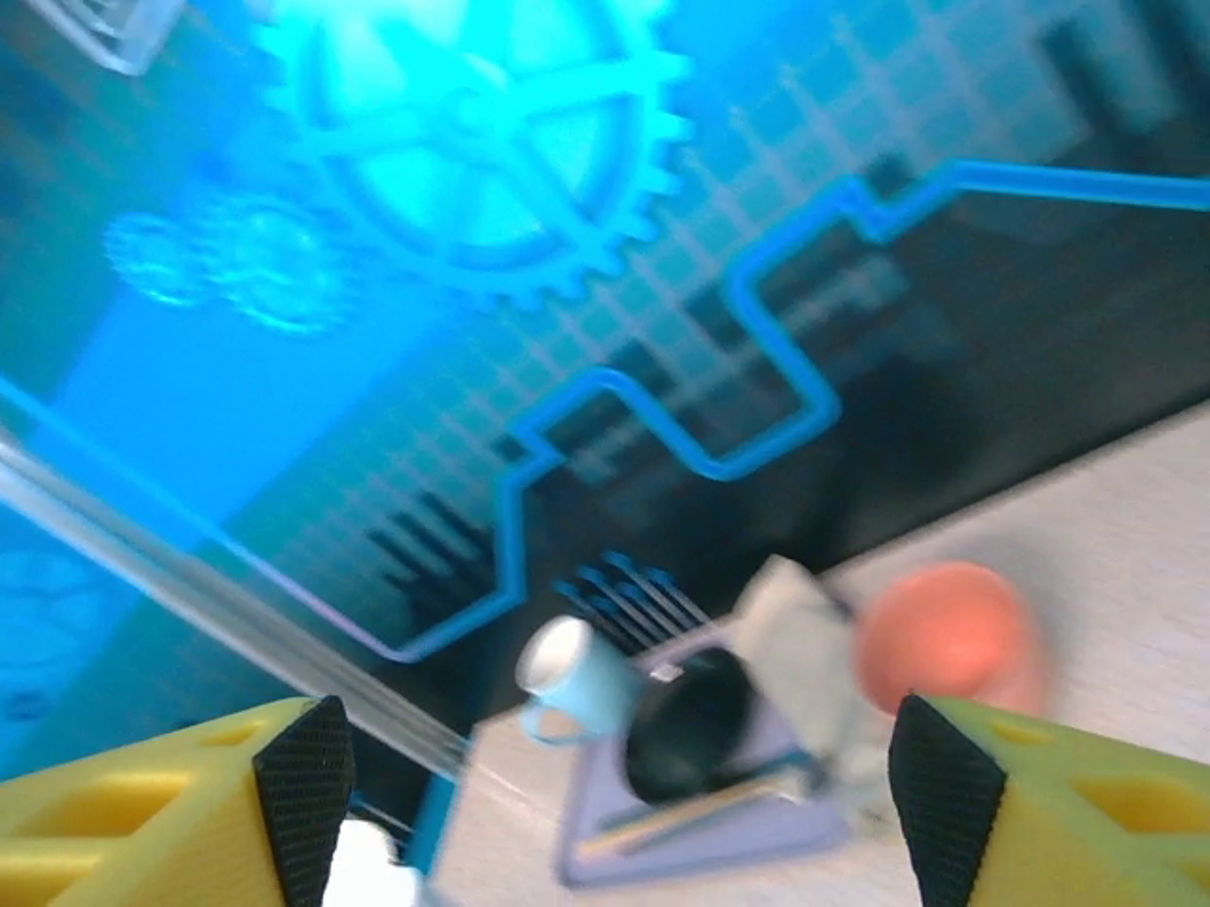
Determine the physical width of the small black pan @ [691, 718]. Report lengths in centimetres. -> 14.5 centimetres.
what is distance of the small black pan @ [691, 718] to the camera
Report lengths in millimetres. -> 663 millimetres.
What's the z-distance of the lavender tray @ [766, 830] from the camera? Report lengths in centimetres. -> 54.2 centimetres.
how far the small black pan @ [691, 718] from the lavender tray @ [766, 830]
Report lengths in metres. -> 0.135 metres.
